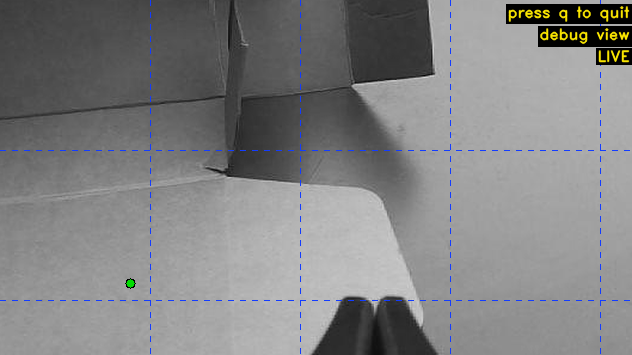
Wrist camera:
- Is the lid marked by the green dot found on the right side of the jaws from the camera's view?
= no
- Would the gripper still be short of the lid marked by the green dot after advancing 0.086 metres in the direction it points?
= yes
